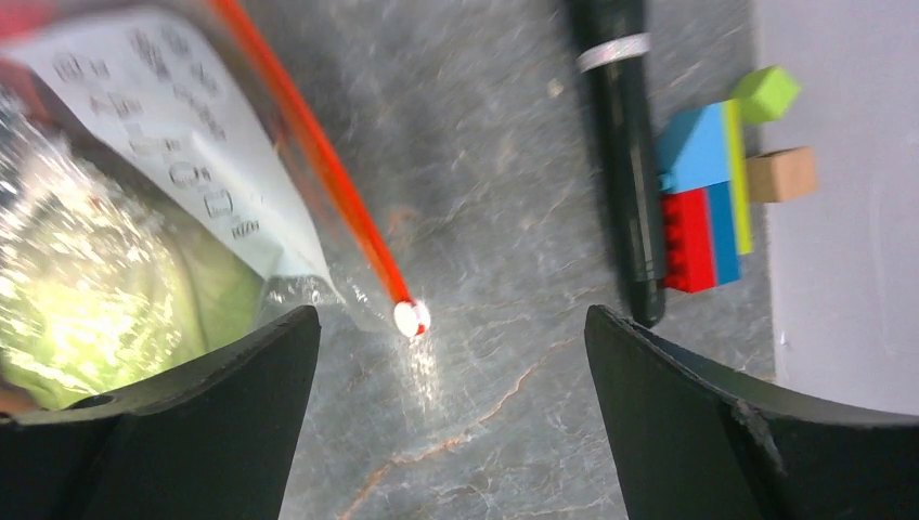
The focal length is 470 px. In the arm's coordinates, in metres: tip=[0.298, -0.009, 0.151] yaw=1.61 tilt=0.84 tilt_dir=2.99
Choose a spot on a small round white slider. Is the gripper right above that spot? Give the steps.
Small round white slider: pixel (410, 316)
Going straight down, the gripper lands at: (409, 274)
Offset right in the image ≈ 0.000 m
Offset up in the image ≈ -0.026 m
Image right, in the arm's axes = (cos(yaw), sin(yaw)) = (cos(1.61), sin(1.61)) = (-0.039, 0.999)
Image up, in the arm's axes = (-sin(yaw), cos(yaw)) = (-0.999, -0.039)
Move = offset right × image right + offset up × image up = 0.000 × (-0.039, 0.999) + (-0.026) × (-0.999, -0.039) = (0.026, 0.001) m
New position = tip + move = (0.298, -0.009) + (0.026, 0.001) = (0.324, -0.008) m
Length of the move = √(0.026² + 0.001²) = 0.026 m
Lined up (within 0.02 m)? 0.026 ≥ 0.02, so no
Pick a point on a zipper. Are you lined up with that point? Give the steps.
Zipper: pixel (315, 142)
Going straight down, the gripper lands at: (409, 274)
Offset right in the image ≈ -0.052 m
Offset up in the image ≈ 0.076 m
Image right, in the arm's axes = (cos(yaw), sin(yaw)) = (cos(1.61), sin(1.61)) = (-0.039, 0.999)
Image up, in the arm's axes = (-sin(yaw), cos(yaw)) = (-0.999, -0.039)
Move = offset right × image right + offset up × image up = -0.052 × (-0.039, 0.999) + 0.076 × (-0.999, -0.039) = (-0.074, -0.055) m
New position = tip + move = (0.298, -0.009) + (-0.074, -0.055) = (0.224, -0.064) m
Length of the move = √((-0.074)² + (-0.055)²) = 0.092 m
Lined up (within 0.02 m)? 0.092 ≥ 0.02, so no
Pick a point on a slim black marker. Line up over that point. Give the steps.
Slim black marker: pixel (629, 163)
Going straight down, the gripper lands at: (409, 274)
Offset right in the image ≈ 0.125 m
Offset up in the image ≈ 0.066 m
Image right, in the arm's axes = (cos(yaw), sin(yaw)) = (cos(1.61), sin(1.61)) = (-0.039, 0.999)
Image up, in the arm's axes = (-sin(yaw), cos(yaw)) = (-0.999, -0.039)
Move = offset right × image right + offset up × image up = 0.125 × (-0.039, 0.999) + 0.066 × (-0.999, -0.039) = (-0.071, 0.122) m
New position = tip + move = (0.298, -0.009) + (-0.071, 0.122) = (0.227, 0.113) m
Length of the move = √((-0.071)² + 0.122²) = 0.141 m
Lined up to begin with (within 0.02 m)? 0.141 ≥ 0.02, so no
